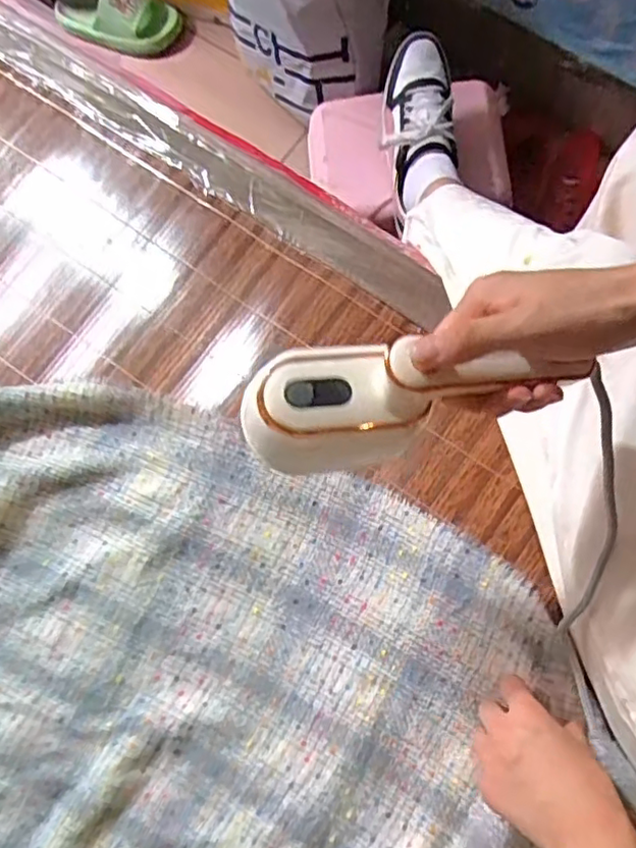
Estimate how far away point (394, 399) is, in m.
0.338
